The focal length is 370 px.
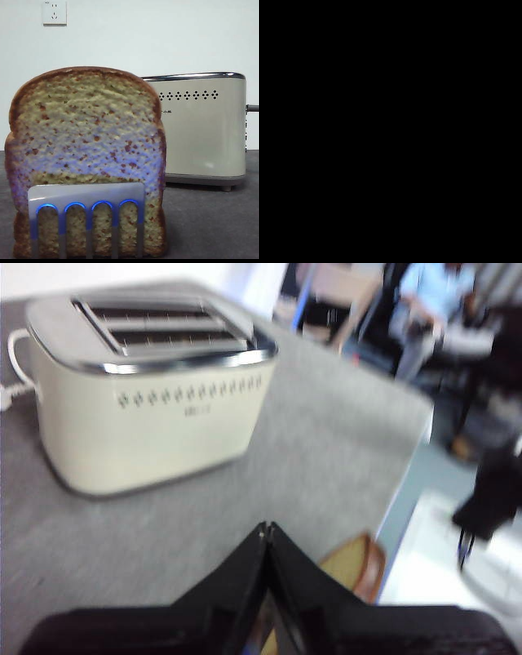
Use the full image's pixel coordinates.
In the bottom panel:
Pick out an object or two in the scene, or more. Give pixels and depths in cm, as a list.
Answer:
- toaster (156, 402): 35.2 cm
- bread (355, 564): 29.6 cm

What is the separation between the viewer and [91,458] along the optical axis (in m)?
0.367

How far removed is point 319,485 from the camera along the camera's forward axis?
548mm

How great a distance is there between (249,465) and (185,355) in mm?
218

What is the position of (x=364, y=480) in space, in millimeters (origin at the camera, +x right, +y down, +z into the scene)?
(155, 33, 588)

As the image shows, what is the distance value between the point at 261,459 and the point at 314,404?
216 millimetres

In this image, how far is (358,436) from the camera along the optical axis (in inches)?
26.78

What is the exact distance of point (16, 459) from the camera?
42.3cm

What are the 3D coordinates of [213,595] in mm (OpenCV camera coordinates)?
(-12, 30, 83)

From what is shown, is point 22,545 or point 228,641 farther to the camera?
point 22,545

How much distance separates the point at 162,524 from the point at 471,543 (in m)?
0.433

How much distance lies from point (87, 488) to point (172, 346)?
178 mm

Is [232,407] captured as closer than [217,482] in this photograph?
Yes

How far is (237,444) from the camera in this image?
495 millimetres

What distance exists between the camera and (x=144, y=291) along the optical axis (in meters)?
0.872

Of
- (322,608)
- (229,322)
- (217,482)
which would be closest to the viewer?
(322,608)

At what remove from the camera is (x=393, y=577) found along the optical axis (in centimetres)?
45.8

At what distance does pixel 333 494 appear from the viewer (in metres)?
0.544
